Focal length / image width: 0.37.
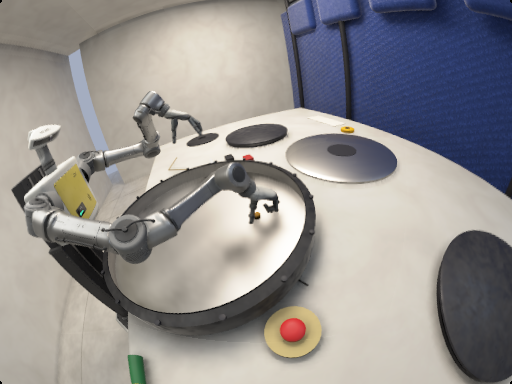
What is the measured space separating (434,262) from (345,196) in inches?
18.21

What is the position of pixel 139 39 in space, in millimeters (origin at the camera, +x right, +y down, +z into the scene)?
(-1968, -2576, 2076)

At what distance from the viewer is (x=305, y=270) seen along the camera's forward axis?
0.52 m

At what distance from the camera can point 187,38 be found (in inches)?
94.59

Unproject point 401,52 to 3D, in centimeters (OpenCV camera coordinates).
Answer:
(126.9, -121.7, 100.5)

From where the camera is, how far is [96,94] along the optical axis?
2.21 metres

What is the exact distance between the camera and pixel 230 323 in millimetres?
372

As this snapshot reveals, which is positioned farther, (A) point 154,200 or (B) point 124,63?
(B) point 124,63

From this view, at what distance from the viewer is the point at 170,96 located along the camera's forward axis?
2.83m

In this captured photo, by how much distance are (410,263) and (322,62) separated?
248.6 centimetres

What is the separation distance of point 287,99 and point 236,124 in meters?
2.12

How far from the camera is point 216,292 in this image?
1.597 feet

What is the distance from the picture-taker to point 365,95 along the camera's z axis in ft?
5.40

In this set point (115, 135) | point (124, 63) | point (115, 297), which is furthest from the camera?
point (115, 135)

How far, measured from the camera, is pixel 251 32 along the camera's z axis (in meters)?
2.71

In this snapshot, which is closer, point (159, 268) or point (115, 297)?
point (115, 297)

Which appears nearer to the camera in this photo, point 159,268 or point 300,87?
point 159,268

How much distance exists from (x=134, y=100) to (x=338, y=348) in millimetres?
3784

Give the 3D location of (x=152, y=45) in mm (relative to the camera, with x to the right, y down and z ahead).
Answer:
(-1750, -2477, 2235)

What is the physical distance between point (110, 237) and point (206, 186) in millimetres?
309

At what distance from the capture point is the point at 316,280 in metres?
0.48

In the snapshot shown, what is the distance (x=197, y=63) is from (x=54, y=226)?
338.2 cm

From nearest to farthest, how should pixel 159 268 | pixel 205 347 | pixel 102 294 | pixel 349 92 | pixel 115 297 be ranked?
pixel 205 347 < pixel 115 297 < pixel 159 268 < pixel 102 294 < pixel 349 92
